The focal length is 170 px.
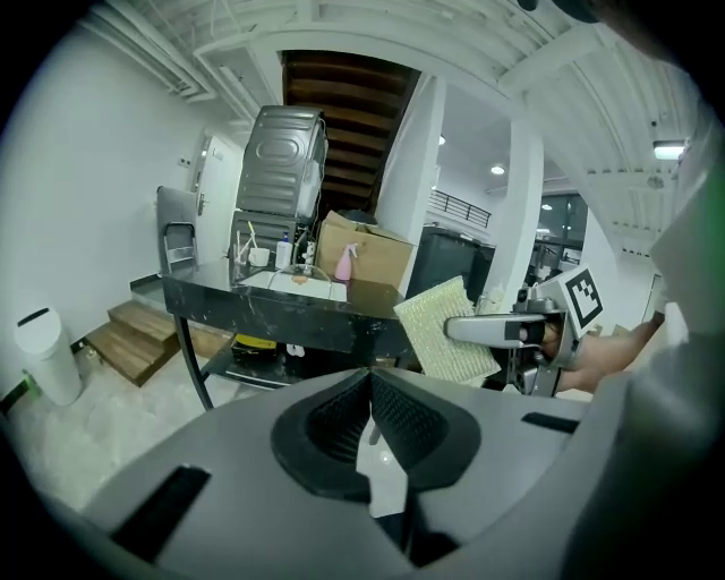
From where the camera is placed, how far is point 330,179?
2.353m

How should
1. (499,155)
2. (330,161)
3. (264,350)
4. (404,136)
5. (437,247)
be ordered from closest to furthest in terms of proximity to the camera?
(264,350) < (437,247) < (404,136) < (330,161) < (499,155)

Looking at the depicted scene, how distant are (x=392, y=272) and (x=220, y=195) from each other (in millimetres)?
2828

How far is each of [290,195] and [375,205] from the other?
1.935 m

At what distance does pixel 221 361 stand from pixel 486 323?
1.128m

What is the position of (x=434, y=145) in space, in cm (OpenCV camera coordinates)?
(52.3, -105.9, 101.6)

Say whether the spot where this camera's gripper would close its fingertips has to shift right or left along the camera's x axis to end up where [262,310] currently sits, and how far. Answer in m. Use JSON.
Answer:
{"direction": "left", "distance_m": 0.335}

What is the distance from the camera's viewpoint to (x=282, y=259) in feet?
2.837

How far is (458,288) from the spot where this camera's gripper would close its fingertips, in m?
0.132

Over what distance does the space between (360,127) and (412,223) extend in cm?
150.6

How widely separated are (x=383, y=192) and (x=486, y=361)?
2667 mm

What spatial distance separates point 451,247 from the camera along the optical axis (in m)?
1.360

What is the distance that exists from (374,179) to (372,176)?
0.210 feet

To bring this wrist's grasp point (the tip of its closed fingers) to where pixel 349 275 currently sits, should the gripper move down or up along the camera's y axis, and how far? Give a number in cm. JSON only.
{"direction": "up", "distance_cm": 11.3}

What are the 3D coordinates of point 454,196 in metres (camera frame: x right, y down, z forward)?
(2.441, -2.441, 4.014)

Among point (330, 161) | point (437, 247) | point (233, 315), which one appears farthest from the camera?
point (330, 161)

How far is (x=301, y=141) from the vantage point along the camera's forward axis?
3.101ft

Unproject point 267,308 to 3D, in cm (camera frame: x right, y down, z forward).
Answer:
(-30.5, 7.1, 49.7)

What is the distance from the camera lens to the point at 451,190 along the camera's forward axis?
155.08 inches

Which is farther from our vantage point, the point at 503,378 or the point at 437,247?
the point at 437,247

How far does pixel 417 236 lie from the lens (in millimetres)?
1199

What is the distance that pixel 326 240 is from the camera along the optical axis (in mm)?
926

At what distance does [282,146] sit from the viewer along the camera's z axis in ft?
3.067

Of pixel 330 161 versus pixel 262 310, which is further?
pixel 330 161

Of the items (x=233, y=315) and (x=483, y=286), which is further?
(x=483, y=286)

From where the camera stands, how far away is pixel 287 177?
1.014m

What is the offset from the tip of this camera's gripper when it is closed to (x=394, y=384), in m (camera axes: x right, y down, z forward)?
(0.007, -0.003, -0.030)
